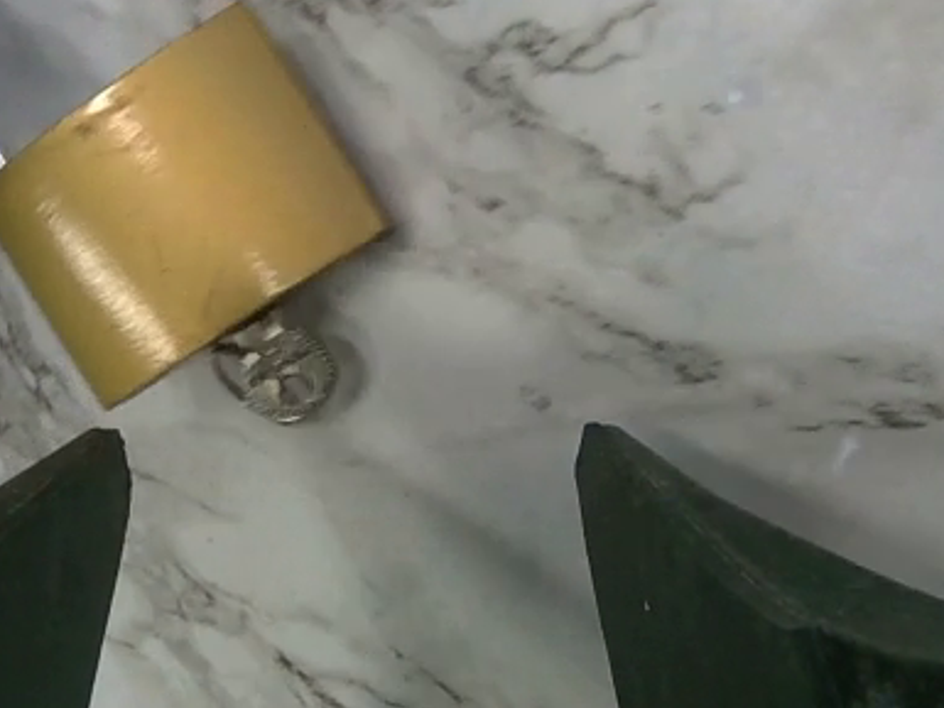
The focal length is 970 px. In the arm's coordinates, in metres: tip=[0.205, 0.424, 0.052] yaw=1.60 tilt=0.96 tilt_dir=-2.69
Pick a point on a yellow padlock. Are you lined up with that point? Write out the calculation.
Yellow padlock: at (197, 187)
Going straight down, the gripper lands at: (457, 425)
Error right in the picture ≈ -0.032 m
Error up in the picture ≈ 0.043 m
Picture right, in the arm's axes = (cos(yaw), sin(yaw)) = (cos(1.60), sin(1.60)) = (-0.029, 1.000)
Picture up, in the arm's axes = (-sin(yaw), cos(yaw)) = (-1.000, -0.029)
Move = error right × picture right + error up × picture up = -0.032 × (-0.029, 1.000) + 0.043 × (-1.000, -0.029) = (-0.042, -0.033) m
Target = tip + move = (0.205, 0.424) + (-0.042, -0.033) = (0.163, 0.391) m
Distance to move = √((-0.042)² + (-0.033)²) = 0.053 m
Lined up (within 0.02 m)? 0.053 ≥ 0.02, so no
